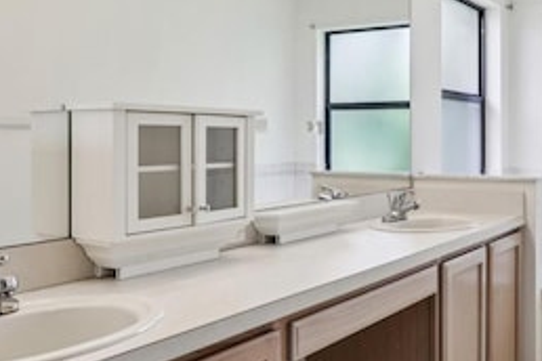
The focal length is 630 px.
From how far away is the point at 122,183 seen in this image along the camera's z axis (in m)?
1.53

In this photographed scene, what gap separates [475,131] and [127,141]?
2725 mm

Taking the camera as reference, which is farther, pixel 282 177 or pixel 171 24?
pixel 282 177

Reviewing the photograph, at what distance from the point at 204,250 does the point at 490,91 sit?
269 cm

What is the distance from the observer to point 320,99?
2.32 metres

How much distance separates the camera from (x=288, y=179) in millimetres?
2218

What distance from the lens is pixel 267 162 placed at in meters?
2.13

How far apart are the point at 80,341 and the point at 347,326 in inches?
22.4

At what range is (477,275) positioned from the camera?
2.12 metres

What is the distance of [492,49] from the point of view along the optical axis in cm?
380

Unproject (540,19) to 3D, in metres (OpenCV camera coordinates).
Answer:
(1.72, -1.03, 3.75)

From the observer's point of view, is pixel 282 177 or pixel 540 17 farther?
pixel 540 17

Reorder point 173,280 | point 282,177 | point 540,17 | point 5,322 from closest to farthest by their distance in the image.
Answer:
point 5,322, point 173,280, point 282,177, point 540,17

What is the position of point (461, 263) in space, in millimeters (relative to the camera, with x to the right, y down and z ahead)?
(620, 271, 2001)

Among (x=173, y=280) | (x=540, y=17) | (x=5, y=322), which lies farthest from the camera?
(x=540, y=17)

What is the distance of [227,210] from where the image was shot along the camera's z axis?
1.76 meters

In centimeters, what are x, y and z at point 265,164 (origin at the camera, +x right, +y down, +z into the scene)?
(0, -5, 212)

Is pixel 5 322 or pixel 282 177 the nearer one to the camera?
pixel 5 322

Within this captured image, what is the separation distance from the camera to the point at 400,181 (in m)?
2.69

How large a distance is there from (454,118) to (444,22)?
558mm

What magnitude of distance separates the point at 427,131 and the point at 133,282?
6.09 feet

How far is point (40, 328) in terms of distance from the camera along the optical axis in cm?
137

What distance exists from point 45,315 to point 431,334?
109 cm
